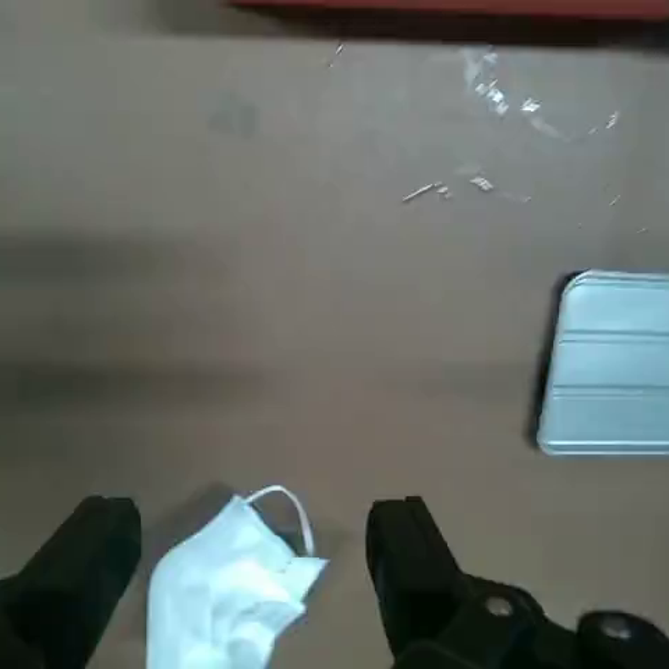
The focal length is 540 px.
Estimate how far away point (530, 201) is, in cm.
37.6
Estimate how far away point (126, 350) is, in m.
0.390
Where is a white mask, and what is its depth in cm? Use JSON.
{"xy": [227, 588], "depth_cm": 40.7}
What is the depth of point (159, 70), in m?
0.339
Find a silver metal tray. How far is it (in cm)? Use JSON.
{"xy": [640, 368], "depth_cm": 41.8}
